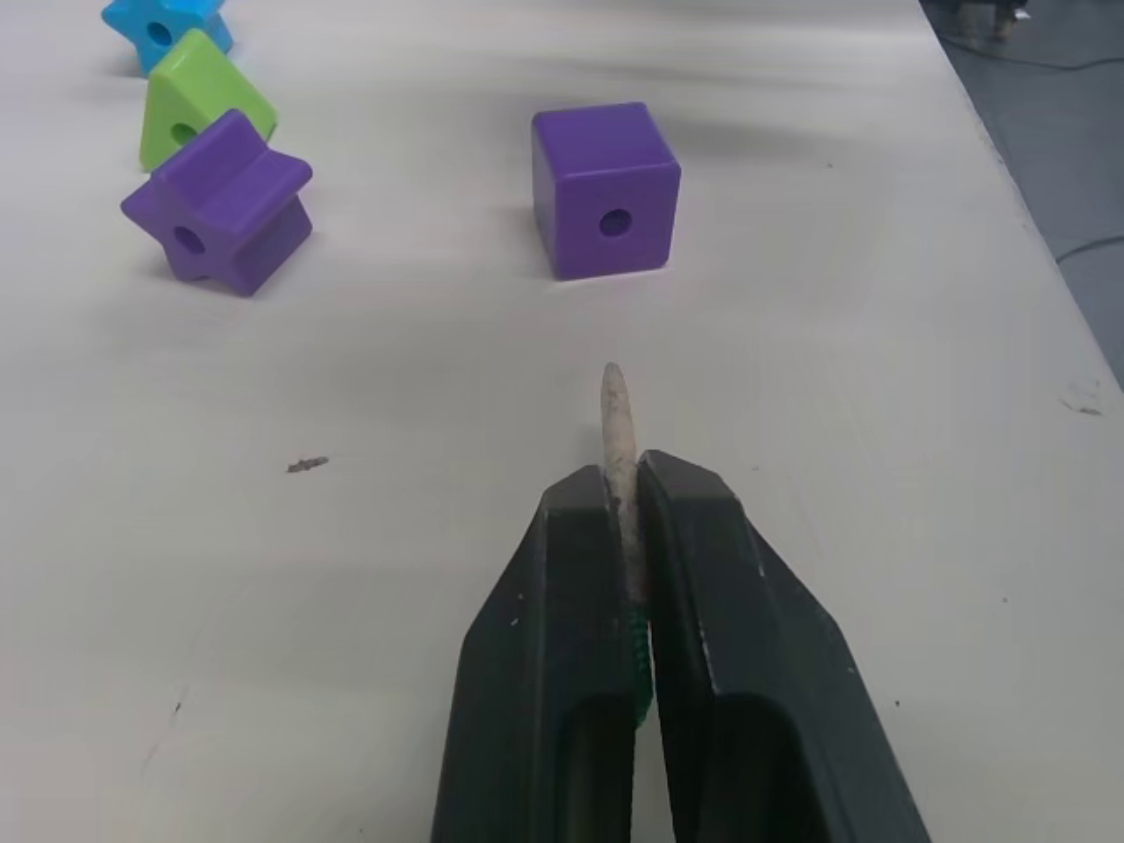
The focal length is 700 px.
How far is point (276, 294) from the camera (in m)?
0.16
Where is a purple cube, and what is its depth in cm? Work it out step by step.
Position in the image: (605, 188)
Opposite edges: (599, 105), (615, 275)
Span in pixels = √((615 − 599)² + (275 − 105)²) = 171 px
True span ≈ 4.0 cm
Depth = focal length × true span ÷ span in pixels = 700 × 4.0 ÷ 171 = 16.4 cm
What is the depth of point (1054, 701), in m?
0.10
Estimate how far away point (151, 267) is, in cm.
17.0
